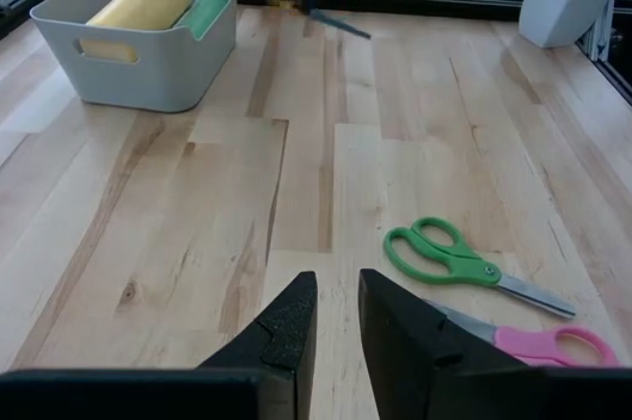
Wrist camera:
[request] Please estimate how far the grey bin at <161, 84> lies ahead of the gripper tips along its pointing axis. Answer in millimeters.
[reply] 267
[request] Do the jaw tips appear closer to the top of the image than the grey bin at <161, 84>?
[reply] no
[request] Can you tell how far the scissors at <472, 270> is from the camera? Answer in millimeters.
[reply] 257
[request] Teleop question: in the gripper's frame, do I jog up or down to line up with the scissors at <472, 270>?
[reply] down
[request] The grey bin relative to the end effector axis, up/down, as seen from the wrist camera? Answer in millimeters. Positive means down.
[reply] -51
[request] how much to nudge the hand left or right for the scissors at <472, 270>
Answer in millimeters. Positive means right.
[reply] 103
